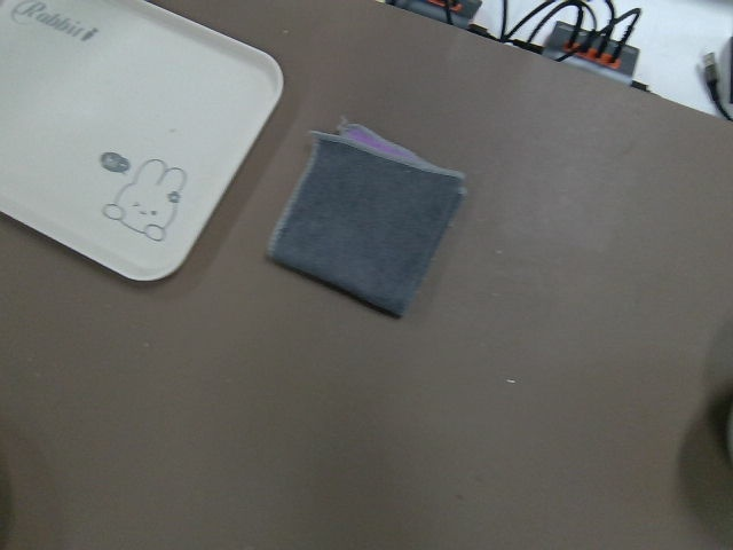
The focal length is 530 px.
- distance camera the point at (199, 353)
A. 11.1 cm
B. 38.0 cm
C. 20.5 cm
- B
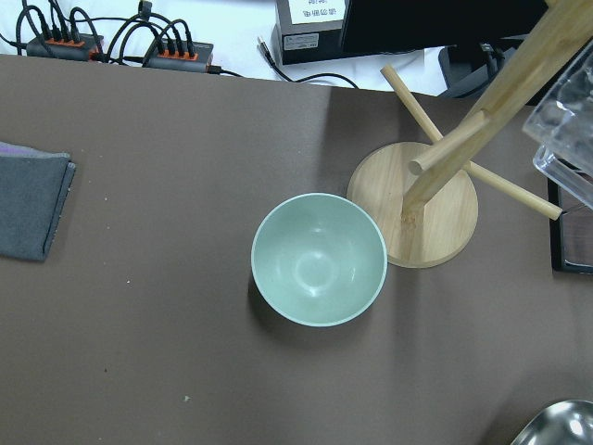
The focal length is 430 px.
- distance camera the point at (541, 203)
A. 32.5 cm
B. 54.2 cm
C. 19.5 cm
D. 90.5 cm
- A
